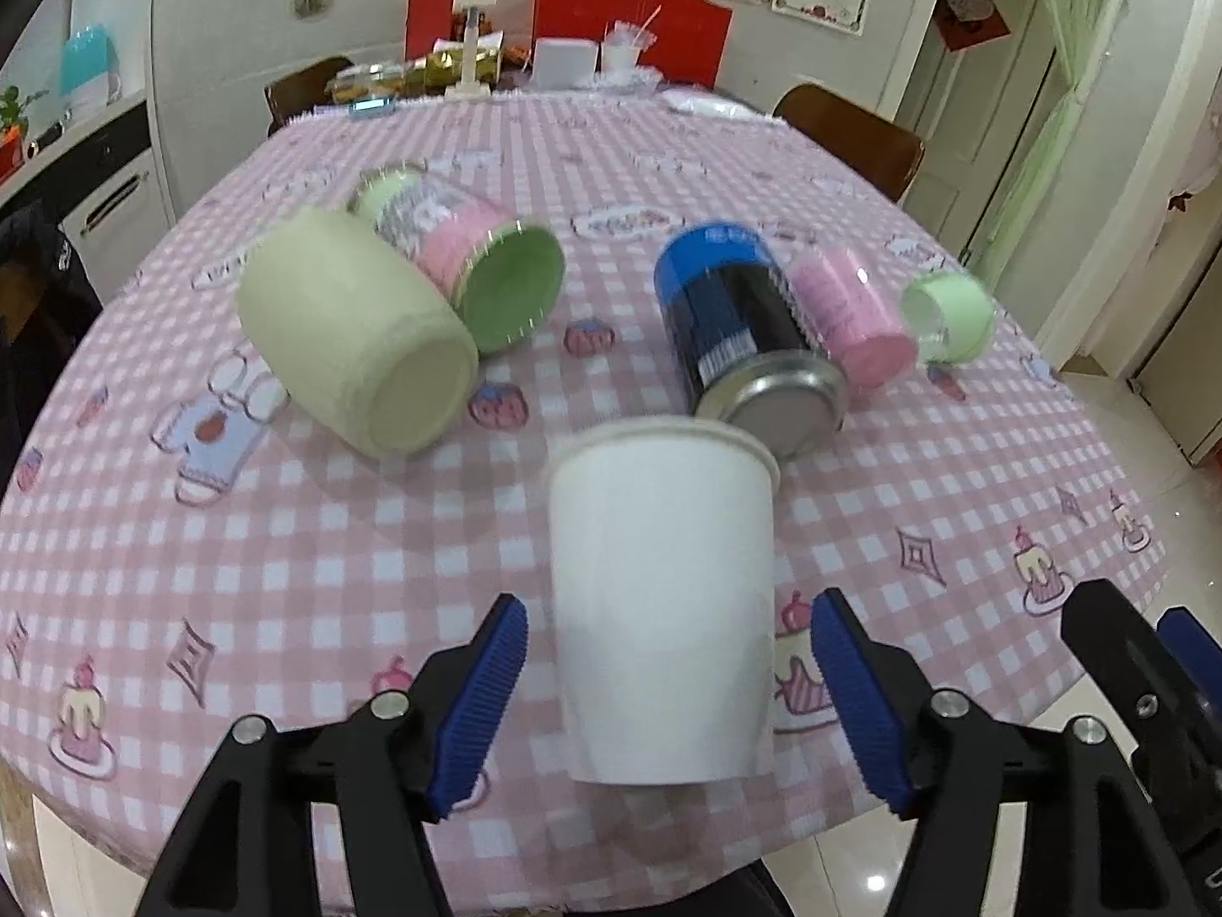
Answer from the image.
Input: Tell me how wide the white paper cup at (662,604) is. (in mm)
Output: approx. 58 millimetres
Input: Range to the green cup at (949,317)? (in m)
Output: approx. 0.281 metres
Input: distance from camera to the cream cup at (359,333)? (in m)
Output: approx. 0.148 metres
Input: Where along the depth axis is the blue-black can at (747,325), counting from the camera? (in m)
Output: approx. 0.189 metres
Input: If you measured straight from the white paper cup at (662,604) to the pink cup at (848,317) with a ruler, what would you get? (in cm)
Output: approx. 18.3 centimetres
